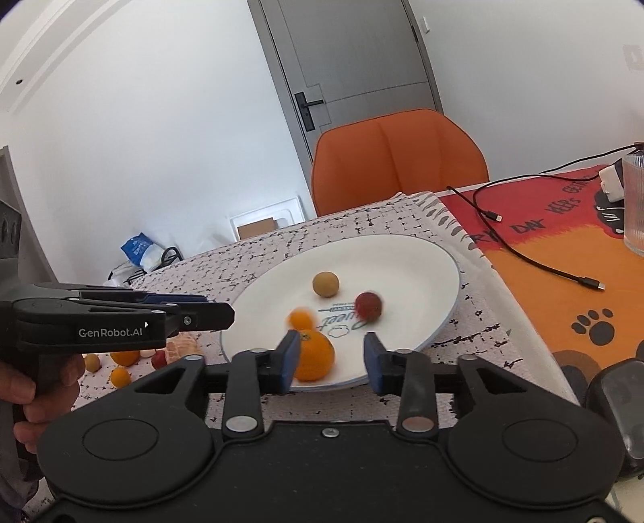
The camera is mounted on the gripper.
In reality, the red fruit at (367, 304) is 25 mm wide.
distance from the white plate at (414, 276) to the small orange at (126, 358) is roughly 340 mm
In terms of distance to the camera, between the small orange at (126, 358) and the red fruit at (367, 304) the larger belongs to the small orange.
